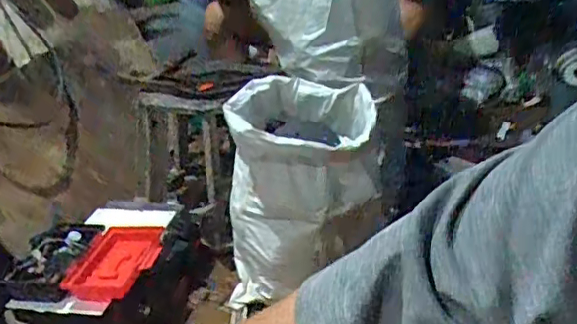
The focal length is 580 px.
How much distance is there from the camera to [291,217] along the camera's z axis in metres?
1.139

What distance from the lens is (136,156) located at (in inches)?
58.71

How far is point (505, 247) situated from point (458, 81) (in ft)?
6.587

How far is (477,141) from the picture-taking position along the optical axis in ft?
7.054

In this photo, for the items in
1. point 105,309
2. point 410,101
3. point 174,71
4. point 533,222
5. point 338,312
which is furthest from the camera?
point 410,101

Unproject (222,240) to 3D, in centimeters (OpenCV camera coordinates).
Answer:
(-14.9, 17.8, 132.3)

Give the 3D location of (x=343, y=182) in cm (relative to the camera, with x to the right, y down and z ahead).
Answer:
(10.3, 3.8, 110.2)

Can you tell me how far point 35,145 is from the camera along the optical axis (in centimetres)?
131.0

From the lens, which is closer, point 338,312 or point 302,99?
point 338,312

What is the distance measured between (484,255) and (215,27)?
1.514 m

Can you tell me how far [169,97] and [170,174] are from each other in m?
0.333

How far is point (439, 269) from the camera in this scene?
251 millimetres

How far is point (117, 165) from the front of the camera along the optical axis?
4.869 feet

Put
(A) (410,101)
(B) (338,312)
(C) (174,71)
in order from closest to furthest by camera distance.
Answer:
(B) (338,312)
(C) (174,71)
(A) (410,101)

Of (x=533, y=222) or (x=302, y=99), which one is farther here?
(x=302, y=99)

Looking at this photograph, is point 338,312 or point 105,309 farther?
point 105,309

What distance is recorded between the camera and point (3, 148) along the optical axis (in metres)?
1.247

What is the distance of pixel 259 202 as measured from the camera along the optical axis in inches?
45.28

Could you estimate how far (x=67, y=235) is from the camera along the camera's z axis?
3.874 feet

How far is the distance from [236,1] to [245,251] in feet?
2.032

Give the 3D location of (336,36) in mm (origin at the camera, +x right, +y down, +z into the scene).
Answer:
(110, -288, 1334)

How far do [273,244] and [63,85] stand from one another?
734 millimetres

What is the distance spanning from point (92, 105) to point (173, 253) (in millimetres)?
508
